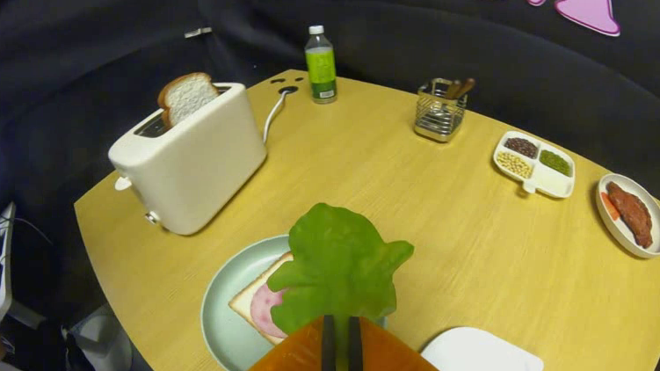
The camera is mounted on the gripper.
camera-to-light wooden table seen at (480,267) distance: 11.7 inches
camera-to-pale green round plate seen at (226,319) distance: 10.2 inches
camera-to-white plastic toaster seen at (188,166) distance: 13.2 inches
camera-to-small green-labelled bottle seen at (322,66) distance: 22.9 inches
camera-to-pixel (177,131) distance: 12.1 inches
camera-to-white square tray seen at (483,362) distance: 7.9 inches
